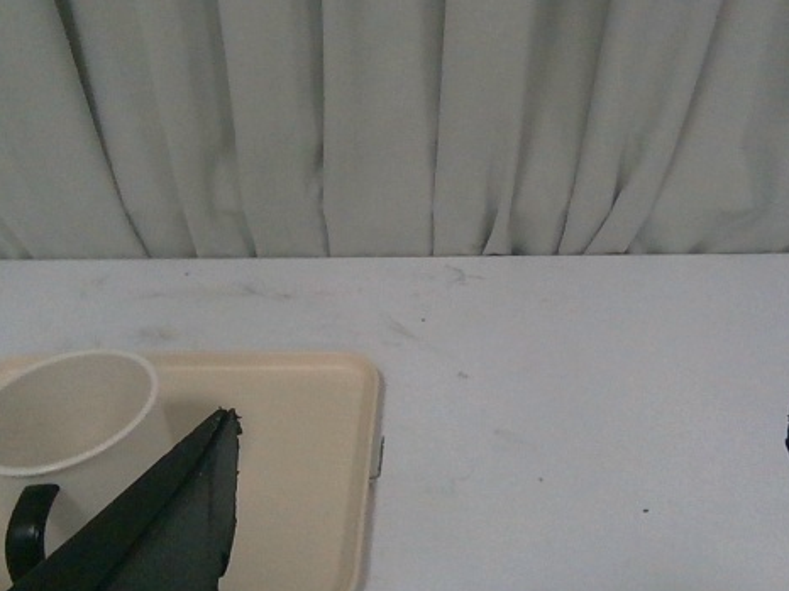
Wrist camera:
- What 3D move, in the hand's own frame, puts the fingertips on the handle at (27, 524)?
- 19.1 cm left, 18.3 cm down and 12.5 cm forward.
